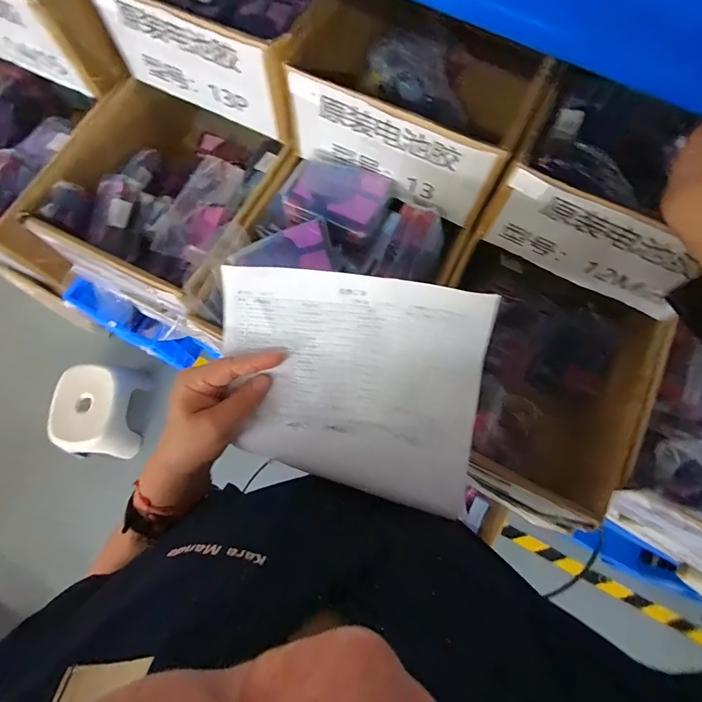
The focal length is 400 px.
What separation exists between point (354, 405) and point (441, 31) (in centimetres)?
48.3

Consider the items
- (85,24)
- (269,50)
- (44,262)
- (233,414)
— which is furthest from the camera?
(44,262)

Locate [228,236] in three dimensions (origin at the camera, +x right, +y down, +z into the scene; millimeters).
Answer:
(-132, -124, 433)

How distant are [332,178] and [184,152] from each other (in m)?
0.28

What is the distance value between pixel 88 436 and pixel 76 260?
1.01m

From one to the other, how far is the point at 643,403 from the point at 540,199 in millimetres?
223

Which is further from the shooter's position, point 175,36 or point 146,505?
point 175,36

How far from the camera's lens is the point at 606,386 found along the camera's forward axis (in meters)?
0.44

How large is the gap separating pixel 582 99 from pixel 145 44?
0.47m

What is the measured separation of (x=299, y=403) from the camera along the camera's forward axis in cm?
34.7

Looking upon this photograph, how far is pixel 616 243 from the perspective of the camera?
35.6 centimetres

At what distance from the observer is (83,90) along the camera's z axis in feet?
1.62

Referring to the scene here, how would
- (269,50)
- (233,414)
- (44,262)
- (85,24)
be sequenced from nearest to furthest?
(233,414), (269,50), (85,24), (44,262)

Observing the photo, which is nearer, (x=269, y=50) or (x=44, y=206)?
(x=269, y=50)

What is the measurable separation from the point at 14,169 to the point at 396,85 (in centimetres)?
46.7

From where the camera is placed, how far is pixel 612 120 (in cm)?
39.8

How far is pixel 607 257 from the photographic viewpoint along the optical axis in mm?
379

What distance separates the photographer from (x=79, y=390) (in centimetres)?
127.6

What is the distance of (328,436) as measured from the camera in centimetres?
35.9

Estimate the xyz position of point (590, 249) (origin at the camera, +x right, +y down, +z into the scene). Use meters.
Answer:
(0.225, -0.095, 0.377)

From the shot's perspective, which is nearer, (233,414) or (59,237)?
(233,414)

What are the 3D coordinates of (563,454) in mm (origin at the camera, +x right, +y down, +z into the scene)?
(236, 115, 446)

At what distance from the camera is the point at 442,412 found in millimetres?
340
